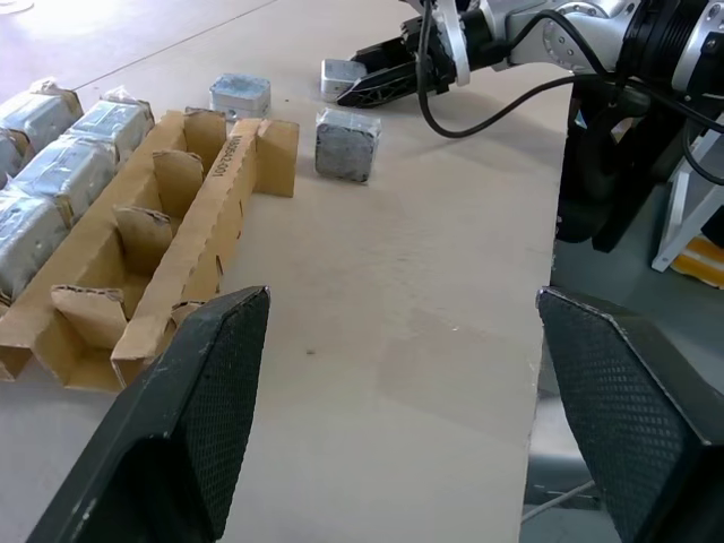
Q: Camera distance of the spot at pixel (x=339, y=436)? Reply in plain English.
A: From the lens, the spot at pixel (x=339, y=436) is about 17.5cm away.
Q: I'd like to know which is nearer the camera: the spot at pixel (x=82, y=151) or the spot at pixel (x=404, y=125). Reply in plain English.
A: Between the spot at pixel (x=82, y=151) and the spot at pixel (x=404, y=125), the one that comes first in depth is the spot at pixel (x=82, y=151).
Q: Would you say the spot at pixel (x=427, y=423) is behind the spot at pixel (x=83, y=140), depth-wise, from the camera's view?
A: no
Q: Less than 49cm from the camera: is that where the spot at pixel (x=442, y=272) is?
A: yes
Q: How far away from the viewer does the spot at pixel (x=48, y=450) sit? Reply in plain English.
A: The distance from the camera to the spot at pixel (x=48, y=450) is 15.5cm.
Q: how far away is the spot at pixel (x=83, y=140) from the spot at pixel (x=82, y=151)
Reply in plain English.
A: The estimated distance from the spot at pixel (x=83, y=140) to the spot at pixel (x=82, y=151) is 0.9cm.
